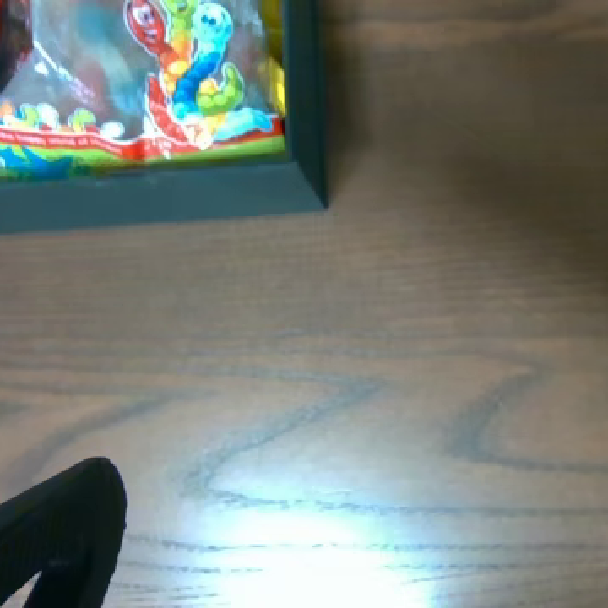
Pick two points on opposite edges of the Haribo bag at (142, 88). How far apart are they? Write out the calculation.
Actual size ≈ 11.3 cm
Edges: (2, 88), (269, 88)
Size in pixels = 269 − 2 = 267 px
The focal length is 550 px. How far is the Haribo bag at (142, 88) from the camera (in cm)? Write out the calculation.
Depth = focal length × actual size ÷ size in pixels = 550 × 11.3 ÷ 267 = 23.3 cm
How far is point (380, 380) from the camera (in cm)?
28.7
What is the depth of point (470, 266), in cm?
29.1
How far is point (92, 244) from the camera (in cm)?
30.0
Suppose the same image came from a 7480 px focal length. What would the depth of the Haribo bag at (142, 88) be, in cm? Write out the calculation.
Depth = focal length × actual size ÷ size in pixels = 7480 × 11.3 ÷ 267 = 316.6 cm
